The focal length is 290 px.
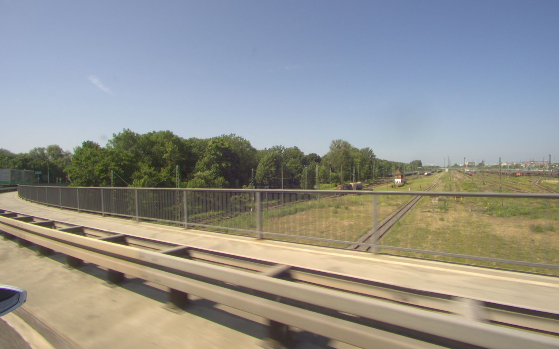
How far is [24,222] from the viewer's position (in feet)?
16.2

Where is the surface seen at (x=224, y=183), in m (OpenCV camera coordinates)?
(-15.28, 1.04, 79.58)

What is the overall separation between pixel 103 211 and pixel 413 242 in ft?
122

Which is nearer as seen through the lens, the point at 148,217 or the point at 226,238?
the point at 148,217

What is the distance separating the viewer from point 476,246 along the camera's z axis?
35675 mm

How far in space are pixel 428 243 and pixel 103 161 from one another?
2765 inches

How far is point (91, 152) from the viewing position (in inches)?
2821

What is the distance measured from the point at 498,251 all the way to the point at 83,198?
134 feet

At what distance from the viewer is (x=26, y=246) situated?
588 cm

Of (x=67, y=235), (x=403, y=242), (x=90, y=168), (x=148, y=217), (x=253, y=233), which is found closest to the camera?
(x=67, y=235)

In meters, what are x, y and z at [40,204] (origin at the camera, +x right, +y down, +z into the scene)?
(-12.78, 1.24, 15.23)

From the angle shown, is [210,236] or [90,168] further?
[90,168]

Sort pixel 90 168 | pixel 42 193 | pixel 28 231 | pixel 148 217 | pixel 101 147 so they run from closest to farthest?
pixel 28 231 → pixel 148 217 → pixel 42 193 → pixel 90 168 → pixel 101 147

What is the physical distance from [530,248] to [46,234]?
152ft

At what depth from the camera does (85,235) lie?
15.2 feet

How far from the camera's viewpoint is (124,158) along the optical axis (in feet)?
246

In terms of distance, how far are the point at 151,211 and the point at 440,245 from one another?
3871 centimetres

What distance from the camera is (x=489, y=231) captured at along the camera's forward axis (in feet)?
145

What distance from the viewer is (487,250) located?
113 feet

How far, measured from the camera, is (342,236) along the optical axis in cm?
4323

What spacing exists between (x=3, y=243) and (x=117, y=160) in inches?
3051

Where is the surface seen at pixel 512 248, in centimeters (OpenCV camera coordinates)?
(2830, 809, 3478)
